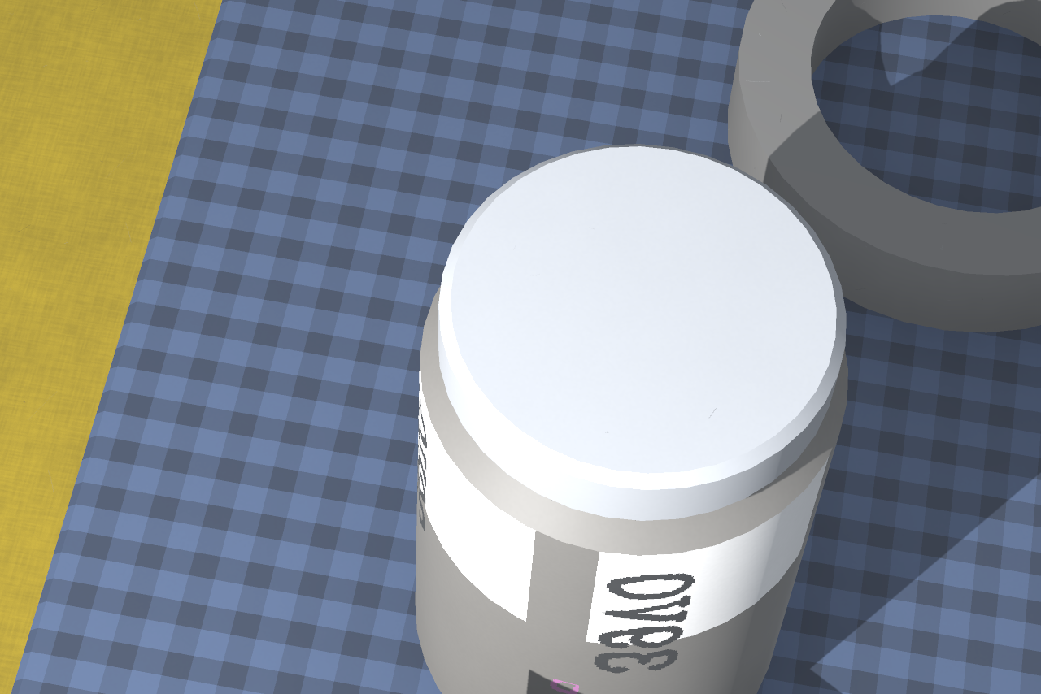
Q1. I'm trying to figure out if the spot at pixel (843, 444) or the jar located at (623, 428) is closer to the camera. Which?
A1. the jar located at (623, 428)

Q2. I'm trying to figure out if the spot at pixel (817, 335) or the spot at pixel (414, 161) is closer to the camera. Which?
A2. the spot at pixel (817, 335)

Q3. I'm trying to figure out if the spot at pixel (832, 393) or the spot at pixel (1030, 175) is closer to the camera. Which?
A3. the spot at pixel (832, 393)

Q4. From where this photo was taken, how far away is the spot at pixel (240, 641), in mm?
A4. around 543 millimeters

